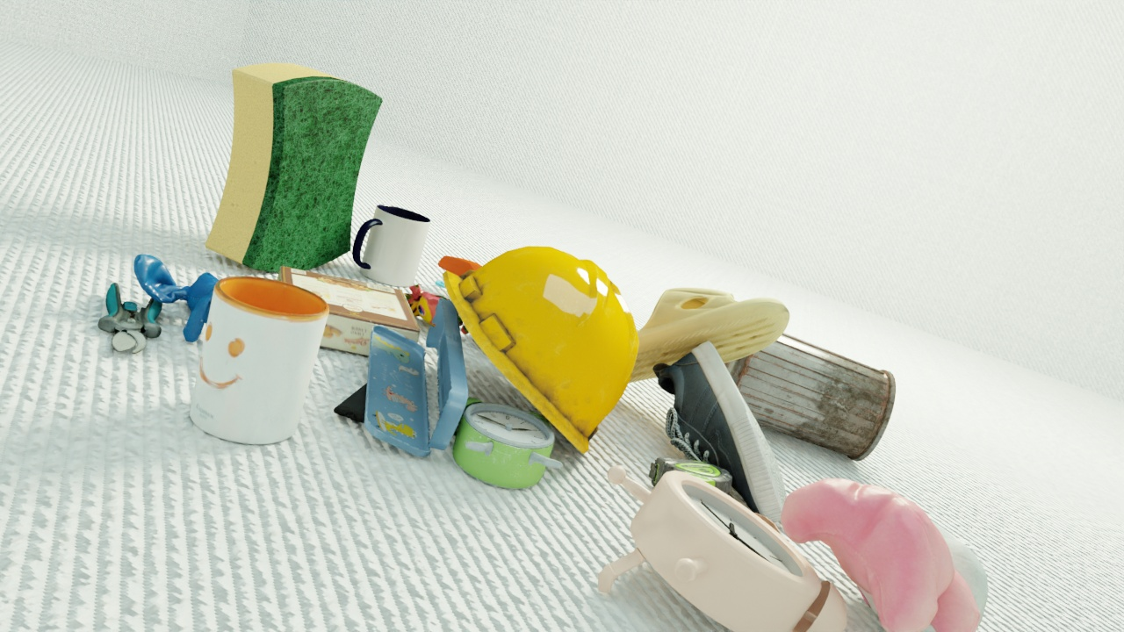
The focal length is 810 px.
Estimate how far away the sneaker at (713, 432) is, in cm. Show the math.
Edge pixels: (683, 356), (776, 523)
Actual span across the line of sight ≈ 19.6 cm
Apparent span = √((776 − 683)² + (523 − 356)²) = 191 px
Depth = focal length × actual span / apparent span = 810 × 19.6 / 191 = 83.1 cm
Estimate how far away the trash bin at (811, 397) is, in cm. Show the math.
Edge pixels: (728, 364), (887, 423)
Actual span across the line of sight ≈ 21.5 cm
Apparent span = √((887 − 728)² + (423 − 364)²) = 170 px
Depth = focal length × actual span / apparent span = 810 × 21.5 / 170 = 102.4 cm
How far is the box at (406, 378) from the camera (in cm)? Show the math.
Edge pixels: (440, 300), (428, 455)
Actual span across the line of sight ≈ 14.1 cm
Apparent span = √((440 − 428)² + (455 − 300)²) = 155 px
Depth = focal length × actual span / apparent span = 810 × 14.1 / 155 = 73.7 cm
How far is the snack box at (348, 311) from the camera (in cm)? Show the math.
Edge pixels: (279, 279), (408, 305)
Actual span across the line of sight ≈ 14.4 cm
Apparent span = √((408 − 279)² + (305 − 279)²) = 132 px
Depth = focal length × actual span / apparent span = 810 × 14.4 / 132 = 88.4 cm
